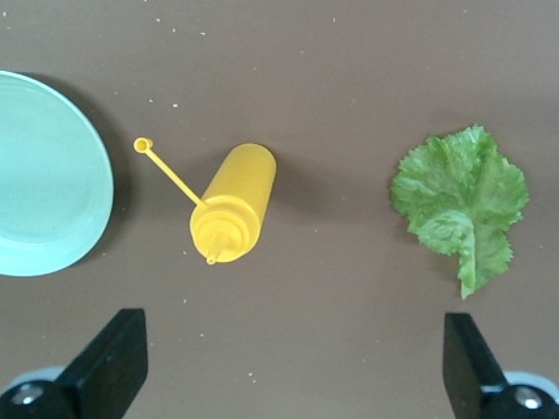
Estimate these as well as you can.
Do you know how wide the green lettuce leaf is? (Unit: cm) Format: JSON
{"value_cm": 10.9}

